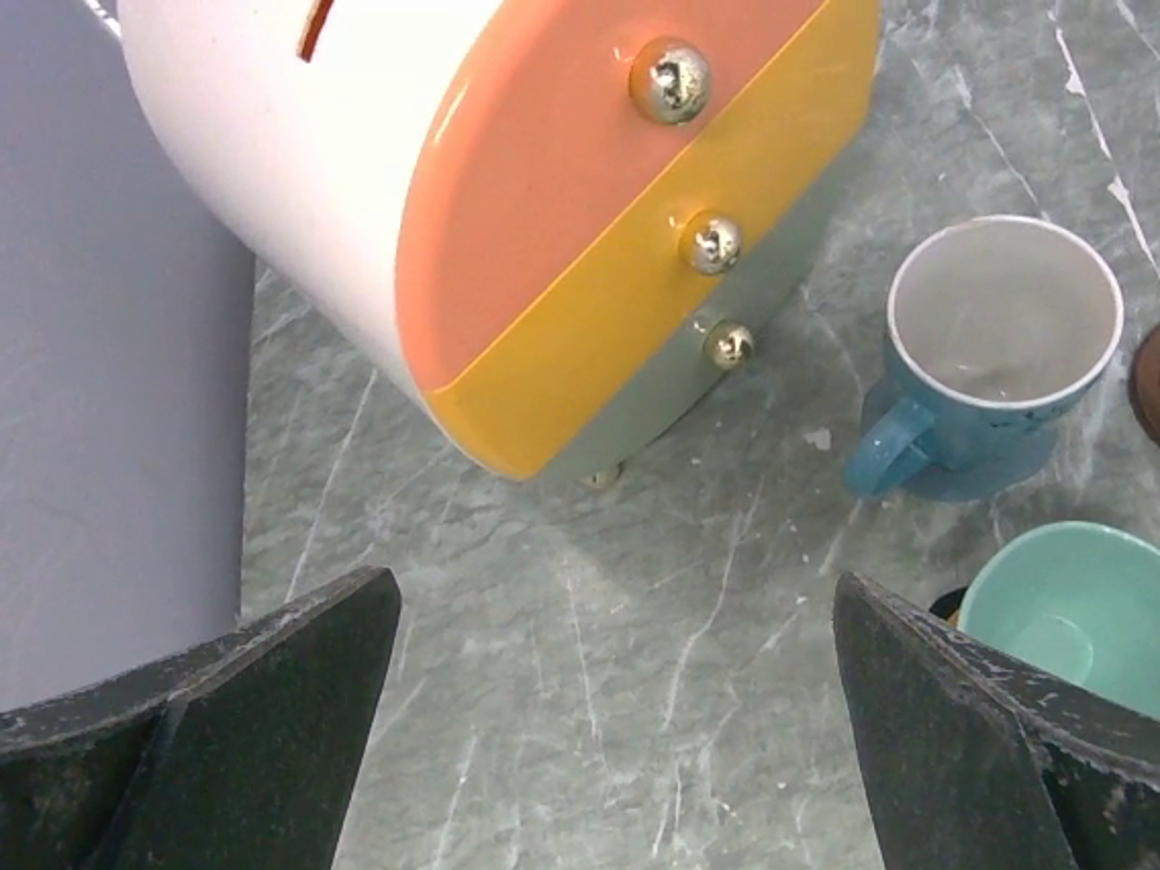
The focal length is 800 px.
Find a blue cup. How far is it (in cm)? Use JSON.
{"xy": [1001, 307], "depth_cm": 33.6}
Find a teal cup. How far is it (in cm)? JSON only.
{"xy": [1079, 601], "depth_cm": 33.7}
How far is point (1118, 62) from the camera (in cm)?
43.9
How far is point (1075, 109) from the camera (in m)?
0.43
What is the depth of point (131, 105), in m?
0.47
